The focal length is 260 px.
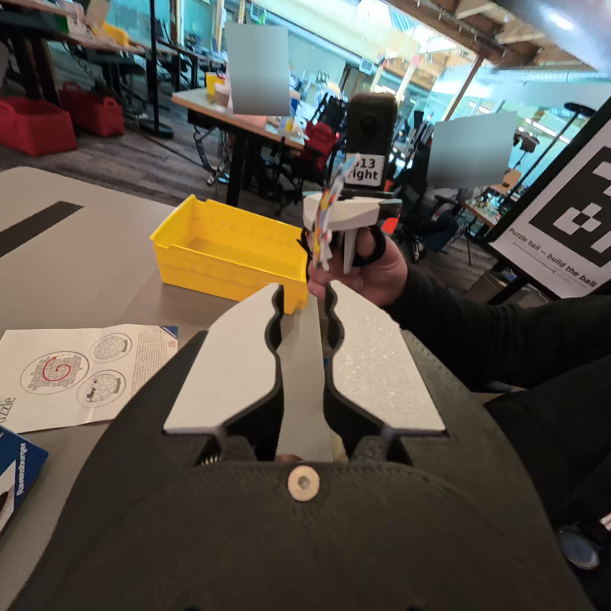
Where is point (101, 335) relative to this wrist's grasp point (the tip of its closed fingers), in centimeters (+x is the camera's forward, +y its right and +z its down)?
(24.6, -30.9, 5.6)

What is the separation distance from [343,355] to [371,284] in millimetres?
217

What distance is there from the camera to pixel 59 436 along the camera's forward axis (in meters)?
0.288

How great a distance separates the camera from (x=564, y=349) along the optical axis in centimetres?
32.8

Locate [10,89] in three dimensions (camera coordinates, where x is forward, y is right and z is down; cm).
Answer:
(269.5, -310.0, -227.4)

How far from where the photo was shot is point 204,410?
0.217ft

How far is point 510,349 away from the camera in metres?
0.359

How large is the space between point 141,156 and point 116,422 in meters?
3.356

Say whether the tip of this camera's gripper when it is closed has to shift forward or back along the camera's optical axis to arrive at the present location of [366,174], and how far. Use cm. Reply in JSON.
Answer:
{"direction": "forward", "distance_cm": 12.9}

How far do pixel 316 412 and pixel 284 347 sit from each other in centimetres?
13.2

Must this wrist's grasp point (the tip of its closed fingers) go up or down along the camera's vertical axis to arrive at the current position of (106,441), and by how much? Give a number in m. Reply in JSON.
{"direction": "down", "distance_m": 0.042}

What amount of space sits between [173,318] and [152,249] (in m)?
0.212

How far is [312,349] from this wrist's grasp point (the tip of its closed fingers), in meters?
0.372

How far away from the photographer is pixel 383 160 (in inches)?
10.13

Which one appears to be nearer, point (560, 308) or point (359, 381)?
point (359, 381)

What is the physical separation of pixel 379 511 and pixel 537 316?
440mm

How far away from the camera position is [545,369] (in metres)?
0.339

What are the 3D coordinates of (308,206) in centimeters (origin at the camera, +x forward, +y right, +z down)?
(18.4, 0.2, -7.1)

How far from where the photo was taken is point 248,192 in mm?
2790

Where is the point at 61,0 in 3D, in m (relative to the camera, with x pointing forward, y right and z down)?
(2.144, -2.040, -2.548)

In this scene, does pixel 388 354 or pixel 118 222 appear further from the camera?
pixel 118 222

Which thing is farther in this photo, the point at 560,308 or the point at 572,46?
the point at 572,46

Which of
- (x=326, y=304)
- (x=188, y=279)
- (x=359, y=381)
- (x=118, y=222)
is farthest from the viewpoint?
(x=118, y=222)

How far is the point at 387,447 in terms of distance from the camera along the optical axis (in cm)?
6.3

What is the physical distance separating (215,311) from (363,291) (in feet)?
1.030

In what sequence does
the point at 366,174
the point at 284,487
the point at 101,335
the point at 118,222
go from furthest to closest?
the point at 118,222 > the point at 101,335 > the point at 366,174 > the point at 284,487

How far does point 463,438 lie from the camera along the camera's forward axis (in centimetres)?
6.0
